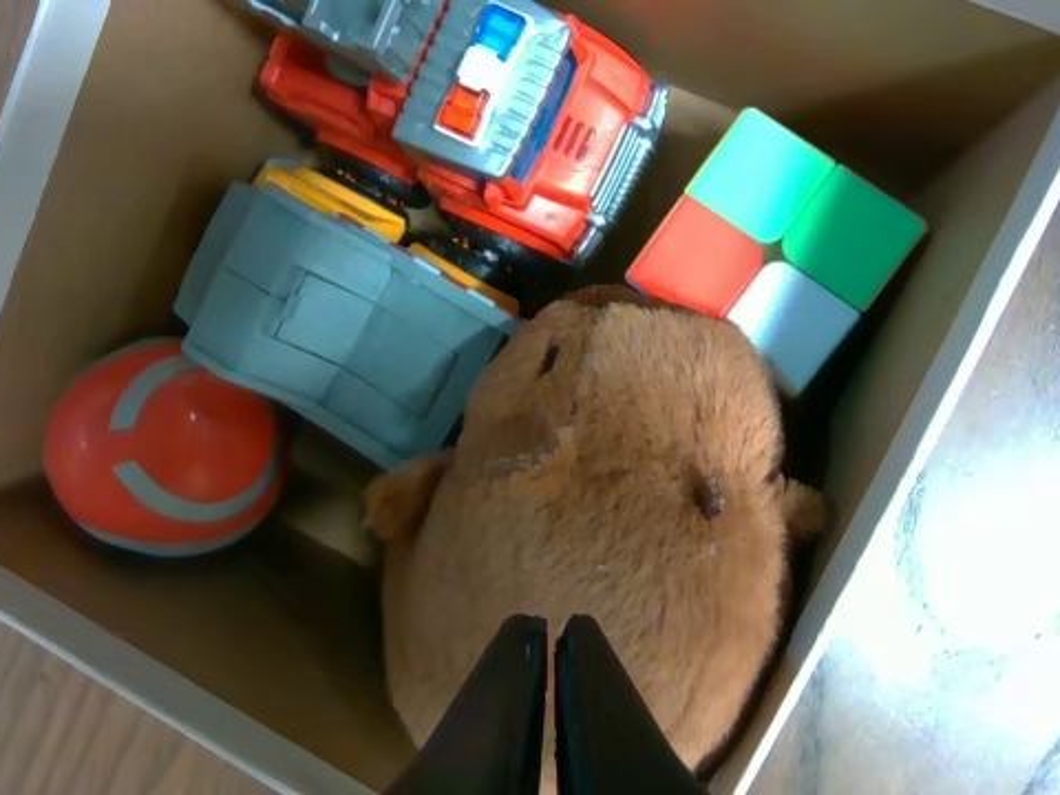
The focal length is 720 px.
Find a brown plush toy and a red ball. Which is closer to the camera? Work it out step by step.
Brown plush toy: at (626, 486), depth ≈ 13.0 cm
Red ball: at (160, 442), depth ≈ 16.8 cm
Depths: 13.0 < 16.8
Answer: brown plush toy
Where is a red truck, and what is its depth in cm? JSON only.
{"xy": [489, 100], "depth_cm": 15.7}
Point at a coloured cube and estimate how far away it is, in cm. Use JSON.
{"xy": [778, 244], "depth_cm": 16.8}
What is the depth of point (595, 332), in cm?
14.0
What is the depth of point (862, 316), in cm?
17.4
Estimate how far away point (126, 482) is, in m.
0.17
